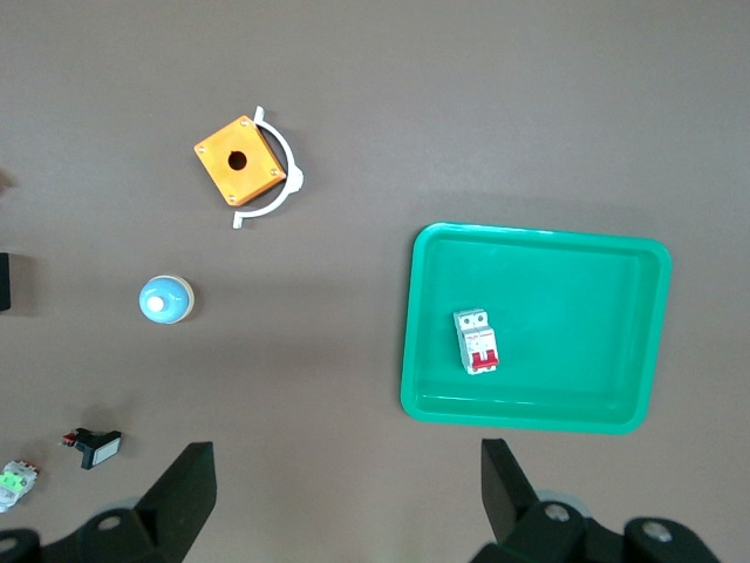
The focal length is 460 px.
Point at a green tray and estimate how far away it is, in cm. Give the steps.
Location: (574, 302)
Edge pixels: (406, 319), (659, 340)
Size in the image = sqrt((659 - 406)**2 + (340 - 319)**2) = 254 px
Real size ~ 32.7 cm
Depth = focal length * real size / size in the image = 460 * 32.7 / 254 = 59.2 cm
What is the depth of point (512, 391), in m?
0.621
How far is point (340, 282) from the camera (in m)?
0.599
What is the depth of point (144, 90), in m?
0.562
